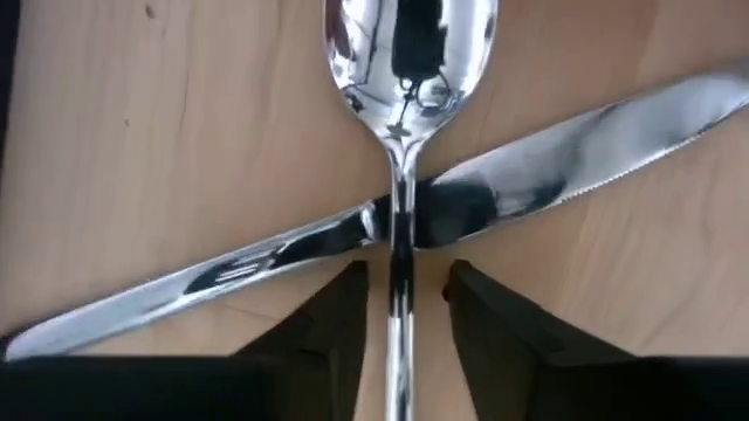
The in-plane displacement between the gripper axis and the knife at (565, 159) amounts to 3.9 centimetres right and 3.5 centimetres up.
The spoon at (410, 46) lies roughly 6.2 centimetres from the fingertips.
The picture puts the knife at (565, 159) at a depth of 9.8 centimetres.
